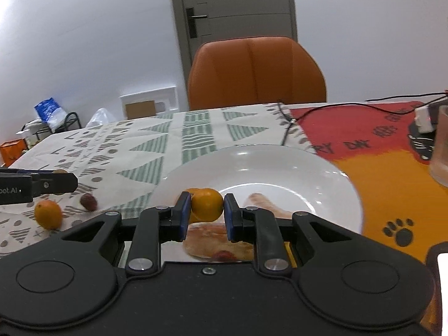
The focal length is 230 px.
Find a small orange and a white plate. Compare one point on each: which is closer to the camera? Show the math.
Small orange: pixel (207, 203), depth ≈ 12.6 cm
White plate: pixel (264, 163), depth ≈ 27.8 cm
Depths: 12.6 < 27.8
Closer: small orange
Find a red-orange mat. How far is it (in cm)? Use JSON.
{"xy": [388, 154], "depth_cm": 29.4}
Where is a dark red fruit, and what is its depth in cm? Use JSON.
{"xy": [88, 202], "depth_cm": 26.6}
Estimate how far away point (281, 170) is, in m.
0.266
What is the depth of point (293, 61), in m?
0.745
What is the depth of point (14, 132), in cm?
187.2
